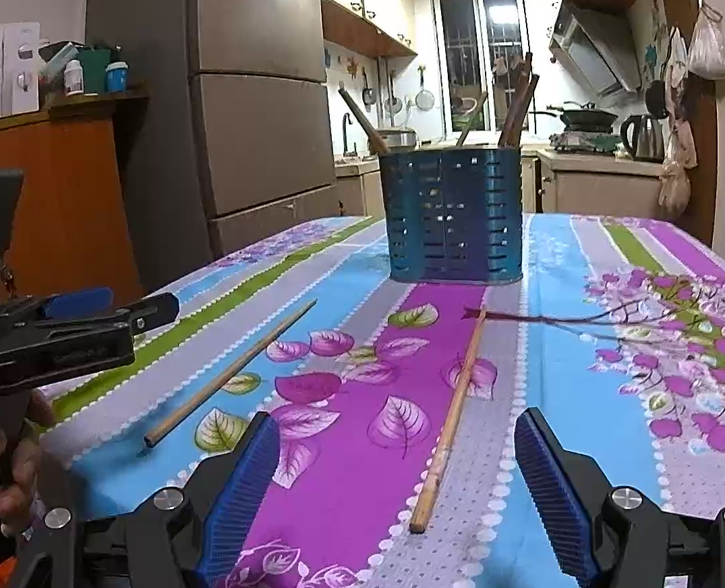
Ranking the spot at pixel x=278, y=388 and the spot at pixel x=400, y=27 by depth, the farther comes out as the spot at pixel x=400, y=27.
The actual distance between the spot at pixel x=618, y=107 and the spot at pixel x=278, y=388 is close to 2.59m.
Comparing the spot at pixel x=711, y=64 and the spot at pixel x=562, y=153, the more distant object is the spot at pixel x=562, y=153.
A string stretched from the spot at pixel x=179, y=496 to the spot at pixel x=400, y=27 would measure 3.29m.
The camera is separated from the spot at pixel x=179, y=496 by 0.08m.
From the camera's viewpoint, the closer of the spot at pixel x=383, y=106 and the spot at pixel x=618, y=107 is the spot at pixel x=618, y=107.
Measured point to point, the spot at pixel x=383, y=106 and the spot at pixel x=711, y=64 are 2.82m apart.
